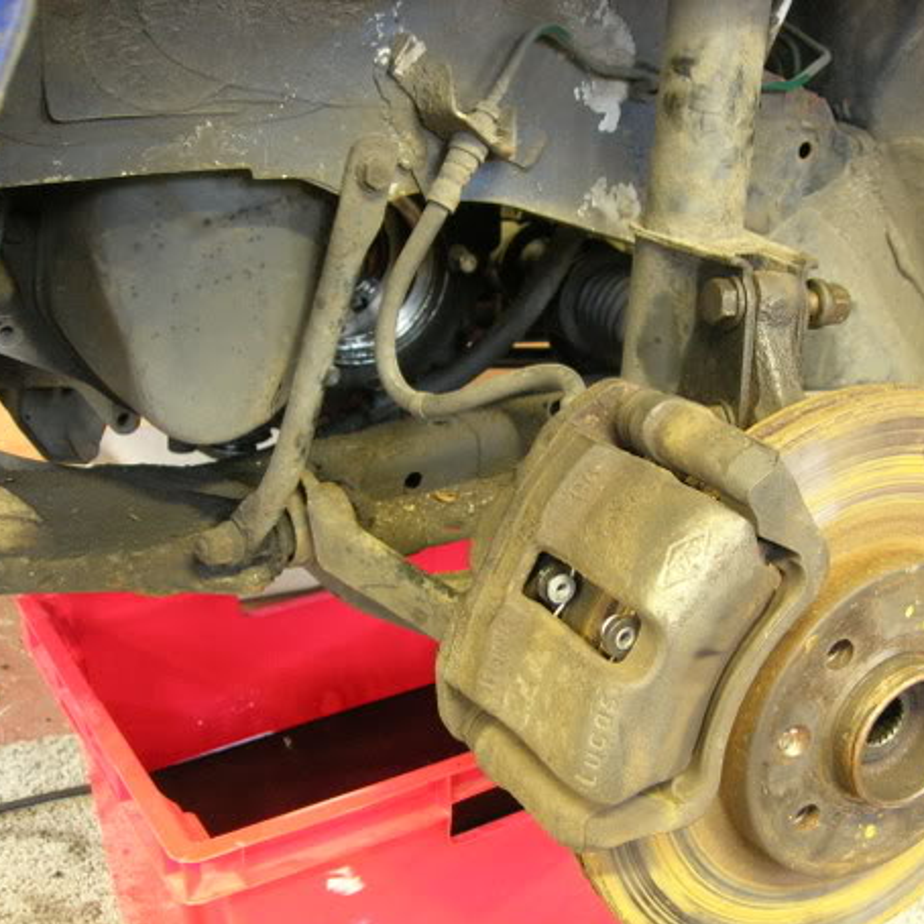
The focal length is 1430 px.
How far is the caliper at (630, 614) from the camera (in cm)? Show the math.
Edges: (723, 417), (523, 808)
Physical size ≈ 16.9 cm
Apparent size = √((723 - 523)² + (808 - 417)²) = 439 px
Distance = focal length · physical size / apparent size = 1430 · 16.9 / 439 = 55.1 cm
